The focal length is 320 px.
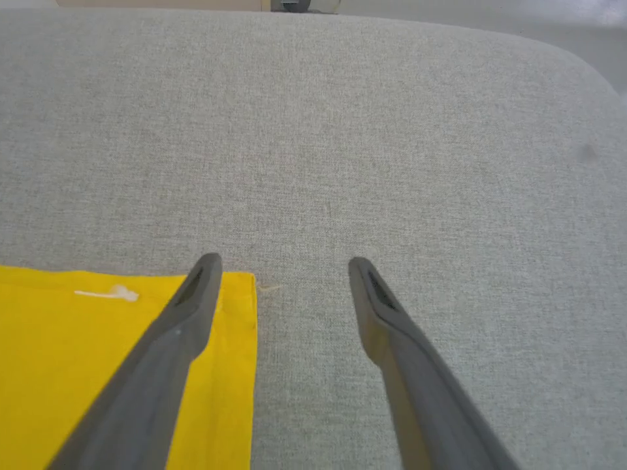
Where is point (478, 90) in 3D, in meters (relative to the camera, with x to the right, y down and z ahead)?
(0.117, -0.103, 0.242)

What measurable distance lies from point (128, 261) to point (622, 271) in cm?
27.2

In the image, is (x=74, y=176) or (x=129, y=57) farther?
(x=129, y=57)

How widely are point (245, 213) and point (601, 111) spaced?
279 millimetres

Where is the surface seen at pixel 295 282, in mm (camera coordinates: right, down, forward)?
(-9, 24, 161)

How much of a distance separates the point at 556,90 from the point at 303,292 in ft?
0.832

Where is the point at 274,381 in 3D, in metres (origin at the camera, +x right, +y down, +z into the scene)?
(-0.018, 0.066, 0.144)

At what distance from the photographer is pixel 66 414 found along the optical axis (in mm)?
121

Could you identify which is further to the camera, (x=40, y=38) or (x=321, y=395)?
(x=40, y=38)

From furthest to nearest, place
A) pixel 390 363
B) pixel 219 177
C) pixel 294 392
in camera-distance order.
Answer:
pixel 219 177
pixel 294 392
pixel 390 363

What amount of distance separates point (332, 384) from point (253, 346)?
0.130 feet

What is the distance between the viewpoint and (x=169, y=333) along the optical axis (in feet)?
0.233

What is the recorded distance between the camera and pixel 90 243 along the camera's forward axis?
0.492ft

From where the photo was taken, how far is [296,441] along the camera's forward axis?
13.8cm

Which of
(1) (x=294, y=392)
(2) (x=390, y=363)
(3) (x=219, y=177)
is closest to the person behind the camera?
(2) (x=390, y=363)

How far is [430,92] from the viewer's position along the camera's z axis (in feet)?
0.763

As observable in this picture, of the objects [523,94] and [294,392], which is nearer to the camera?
[294,392]

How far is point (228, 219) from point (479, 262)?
0.445 ft

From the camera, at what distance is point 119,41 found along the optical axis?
0.212 m

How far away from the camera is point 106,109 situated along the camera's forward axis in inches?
7.20

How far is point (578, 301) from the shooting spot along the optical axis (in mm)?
186

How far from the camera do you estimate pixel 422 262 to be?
0.582ft
